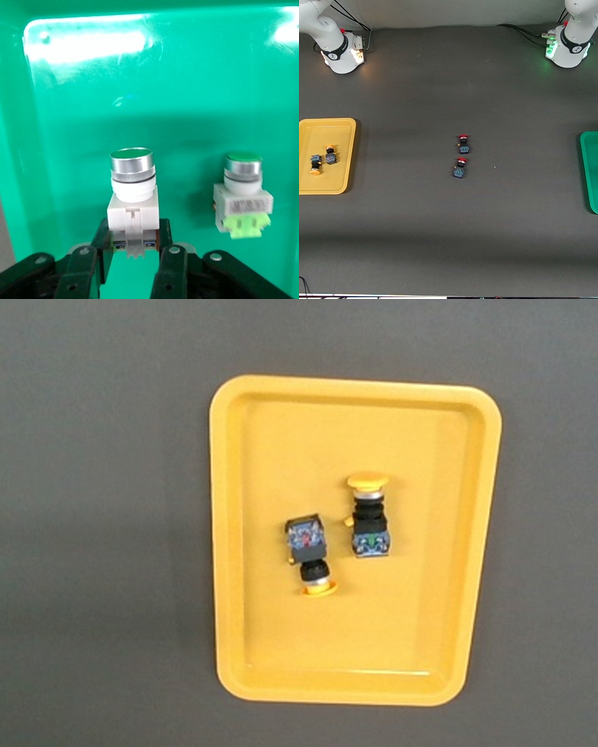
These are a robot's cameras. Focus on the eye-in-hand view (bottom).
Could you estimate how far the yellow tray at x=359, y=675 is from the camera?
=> 65.0 centimeters
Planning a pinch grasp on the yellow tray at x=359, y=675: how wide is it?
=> 26.6 centimeters
